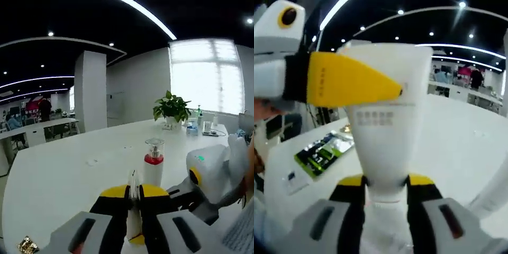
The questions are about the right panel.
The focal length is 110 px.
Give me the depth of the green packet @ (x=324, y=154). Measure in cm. around 24.1 cm
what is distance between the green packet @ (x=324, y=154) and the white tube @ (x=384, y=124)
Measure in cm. around 23.5 cm
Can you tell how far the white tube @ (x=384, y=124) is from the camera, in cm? around 6.5 cm
